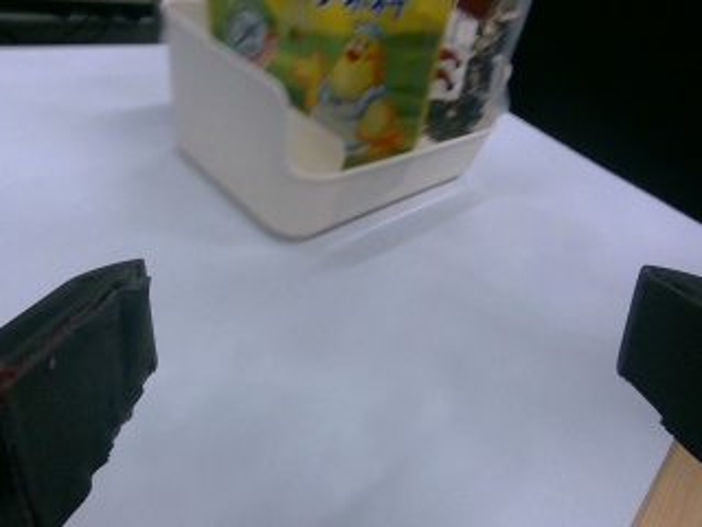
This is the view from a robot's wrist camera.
Ranking the spot at pixel (97, 497) and the bin near (251, 154) by distance from the camera, which comes out farther? Tell me briefly.
The more distant is the bin near (251, 154).
Tell me the distance from the viewpoint to the spot at pixel (75, 387). Measure in meters. Tell me briefly.
Roughly 0.064 metres from the viewpoint.
Camera distance of the yellow pouch near (360, 66)? Measure in meters. Tell me briefly.
Somewhere near 0.265 metres.
At what distance from the camera does the spot at pixel (619, 53) appear? Measure in meters. Tell me briefly.
Approximately 0.724 metres.
Distance, the bin near (251, 154) to the yellow pouch near (360, 66)? Measure in meters. Tell me briefly.
About 0.078 metres apart.
Find the distance between the spot at pixel (306, 350) and the camera. Measure in meters. Tell me briefly.
About 0.228 metres from the camera.
